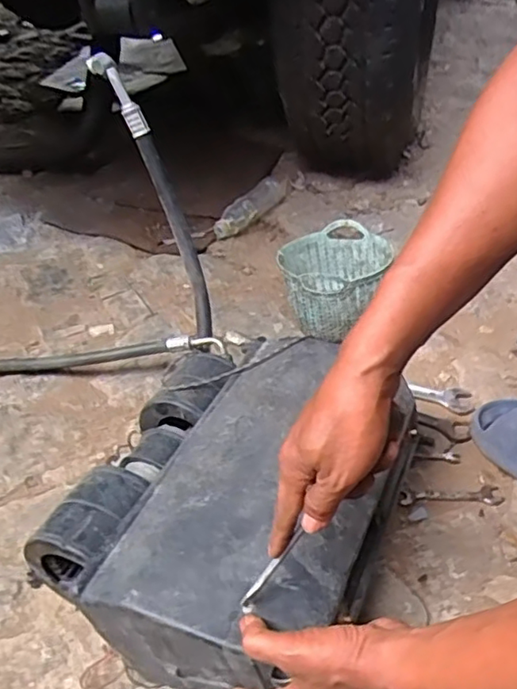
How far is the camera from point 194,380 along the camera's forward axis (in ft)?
2.415

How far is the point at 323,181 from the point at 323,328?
599 millimetres

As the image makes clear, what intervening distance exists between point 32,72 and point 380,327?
6.445 ft

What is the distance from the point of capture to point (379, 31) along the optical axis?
1.033m

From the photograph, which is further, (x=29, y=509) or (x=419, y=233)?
(x=29, y=509)

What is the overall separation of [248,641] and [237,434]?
24.0 centimetres

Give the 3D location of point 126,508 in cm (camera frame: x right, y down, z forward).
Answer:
(-13.0, 16.4, 59.9)

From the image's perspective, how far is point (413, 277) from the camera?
1.208ft

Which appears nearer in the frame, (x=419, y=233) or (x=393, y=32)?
(x=419, y=233)

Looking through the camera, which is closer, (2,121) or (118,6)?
(118,6)

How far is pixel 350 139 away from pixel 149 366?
63.8cm

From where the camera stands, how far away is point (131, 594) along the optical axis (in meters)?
0.489

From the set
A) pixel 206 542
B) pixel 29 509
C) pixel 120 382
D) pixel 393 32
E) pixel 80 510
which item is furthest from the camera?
pixel 393 32

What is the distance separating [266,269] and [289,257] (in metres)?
0.138

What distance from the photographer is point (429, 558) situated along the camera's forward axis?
68.6 cm

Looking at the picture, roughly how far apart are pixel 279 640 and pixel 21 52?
2.184 m

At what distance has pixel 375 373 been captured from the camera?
0.375 meters

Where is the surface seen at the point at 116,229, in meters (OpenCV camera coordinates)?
(-0.284, -0.228, 1.285)

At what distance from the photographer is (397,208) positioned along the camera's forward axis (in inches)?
52.89

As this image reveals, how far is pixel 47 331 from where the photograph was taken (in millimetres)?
1046

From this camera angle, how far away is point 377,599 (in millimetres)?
636

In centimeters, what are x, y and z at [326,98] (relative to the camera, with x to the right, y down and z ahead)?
(13.0, -45.3, 116.0)

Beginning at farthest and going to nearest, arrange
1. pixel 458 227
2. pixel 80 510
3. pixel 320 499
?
1. pixel 80 510
2. pixel 320 499
3. pixel 458 227
